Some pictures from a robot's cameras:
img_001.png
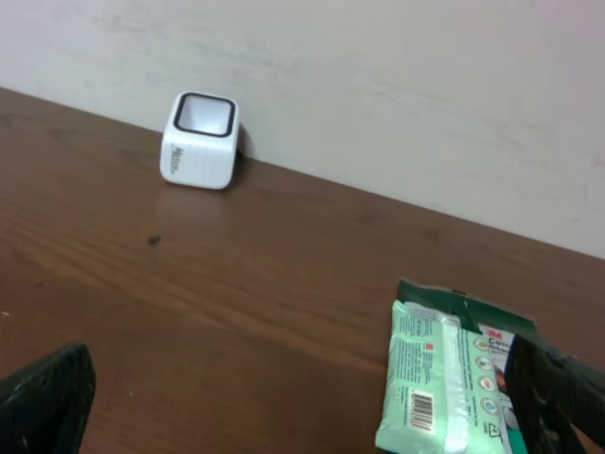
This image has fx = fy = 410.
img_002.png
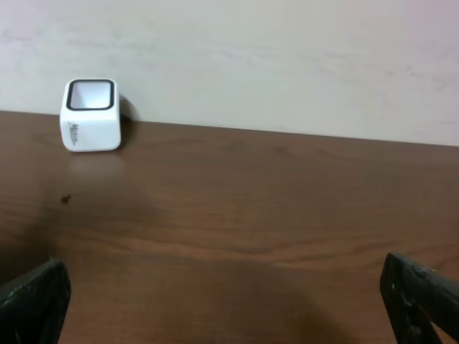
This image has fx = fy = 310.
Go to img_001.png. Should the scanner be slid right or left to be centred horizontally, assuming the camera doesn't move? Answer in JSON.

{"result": "right"}

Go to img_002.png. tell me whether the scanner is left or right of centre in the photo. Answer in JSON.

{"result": "left"}

